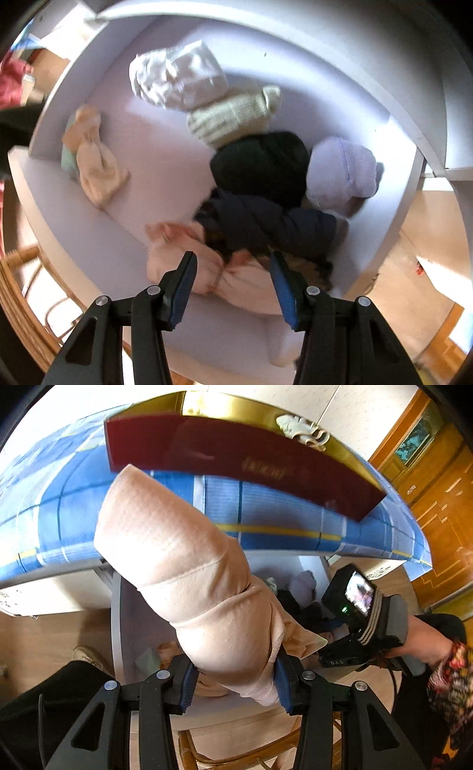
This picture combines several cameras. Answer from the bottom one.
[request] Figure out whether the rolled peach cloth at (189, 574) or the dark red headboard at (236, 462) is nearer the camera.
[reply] rolled peach cloth
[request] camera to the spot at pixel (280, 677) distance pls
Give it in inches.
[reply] 3.2
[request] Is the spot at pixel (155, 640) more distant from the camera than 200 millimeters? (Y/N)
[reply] Y
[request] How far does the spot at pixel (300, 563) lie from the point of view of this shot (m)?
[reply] 0.430
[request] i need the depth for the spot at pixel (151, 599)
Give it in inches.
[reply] 2.8
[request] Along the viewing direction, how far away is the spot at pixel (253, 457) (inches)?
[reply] 4.2
